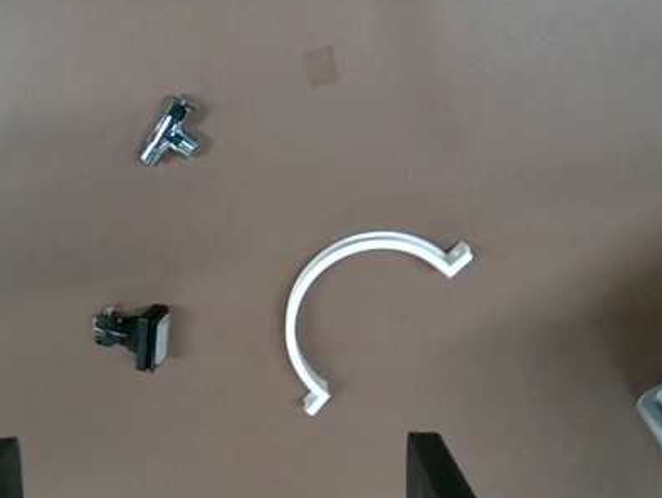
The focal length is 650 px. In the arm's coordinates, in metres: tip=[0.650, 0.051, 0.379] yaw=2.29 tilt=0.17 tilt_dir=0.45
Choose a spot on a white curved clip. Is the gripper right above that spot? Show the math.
White curved clip: pixel (449, 261)
Spot straight below the gripper: (267, 158)
Gap right in the image ≈ 0.149 m
Gap up in the image ≈ -0.085 m
Image right, in the arm's axes = (cos(yaw), sin(yaw)) = (cos(2.29), sin(2.29)) = (-0.659, 0.752)
Image up, in the arm's axes = (-sin(yaw), cos(yaw)) = (-0.752, -0.659)
Move = gap right × image right + gap up × image up = 0.149 × (-0.659, 0.752) + (-0.085) × (-0.752, -0.659) = (-0.034, 0.168) m
Goal = tip + move = (0.650, 0.051) + (-0.034, 0.168) = (0.616, 0.219) m
Length of the move = √((-0.034)² + 0.168²) = 0.171 m
Lined up (within 0.02 m)? 0.171 ≥ 0.02, so no
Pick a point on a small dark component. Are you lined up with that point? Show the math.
Small dark component: pixel (140, 332)
Spot straight below the gripper: (267, 158)
Gap right in the image ≈ -0.111 m
Gap up in the image ≈ -0.145 m
Image right, in the arm's axes = (cos(yaw), sin(yaw)) = (cos(2.29), sin(2.29)) = (-0.659, 0.752)
Image up, in the arm's axes = (-sin(yaw), cos(yaw)) = (-0.752, -0.659)
Move = gap right × image right + gap up × image up = -0.111 × (-0.659, 0.752) + (-0.145) × (-0.752, -0.659) = (0.182, 0.012) m
Goal = tip + move = (0.650, 0.051) + (0.182, 0.012) = (0.832, 0.063) m
Length of the move = √(0.182² + 0.012²) = 0.182 m
Lined up (within 0.02 m)? 0.182 ≥ 0.02, so no
